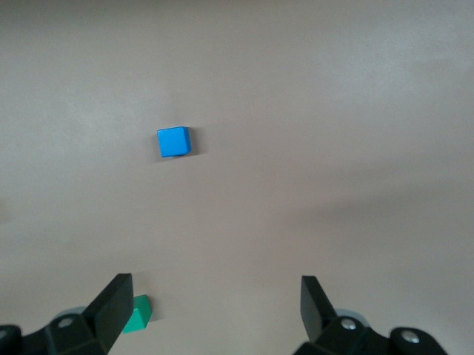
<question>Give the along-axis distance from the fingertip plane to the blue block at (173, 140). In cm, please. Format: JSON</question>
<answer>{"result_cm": 36.1}</answer>
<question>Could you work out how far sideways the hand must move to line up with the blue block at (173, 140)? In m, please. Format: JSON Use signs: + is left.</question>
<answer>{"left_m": 0.102}</answer>
